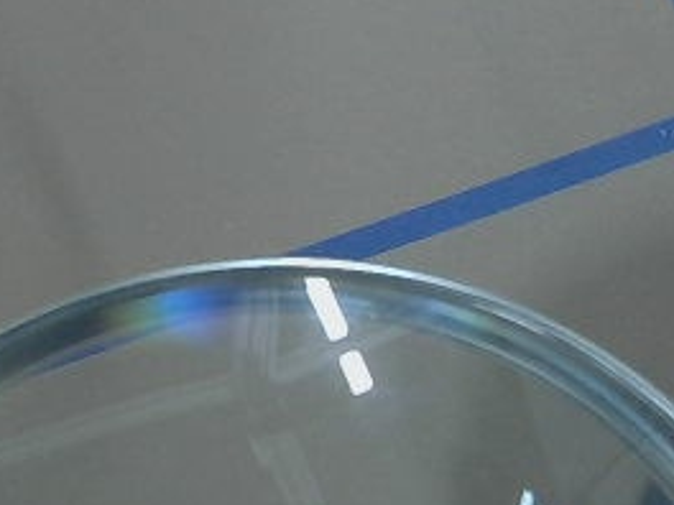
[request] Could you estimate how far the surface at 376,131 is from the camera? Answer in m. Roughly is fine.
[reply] 0.38 metres from the camera.
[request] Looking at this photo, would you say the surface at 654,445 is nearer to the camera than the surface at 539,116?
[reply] Yep.
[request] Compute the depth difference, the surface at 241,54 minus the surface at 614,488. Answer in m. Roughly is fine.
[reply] Roughly 0.15 metres.
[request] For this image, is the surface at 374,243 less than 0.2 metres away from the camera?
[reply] Nope.
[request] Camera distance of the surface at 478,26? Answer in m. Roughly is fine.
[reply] It's about 0.38 metres away.
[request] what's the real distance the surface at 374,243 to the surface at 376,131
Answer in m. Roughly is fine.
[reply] They're about 0.04 metres apart.
